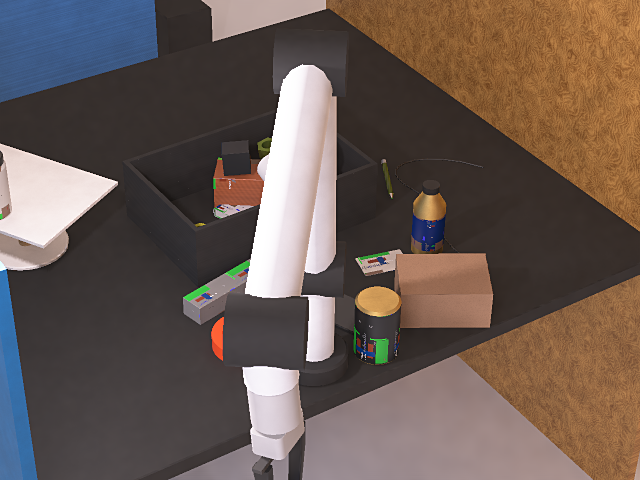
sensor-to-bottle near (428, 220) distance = 8.3 ft
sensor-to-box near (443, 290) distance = 7.8 ft
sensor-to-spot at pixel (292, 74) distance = 6.0 ft
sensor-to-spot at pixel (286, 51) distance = 6.0 ft
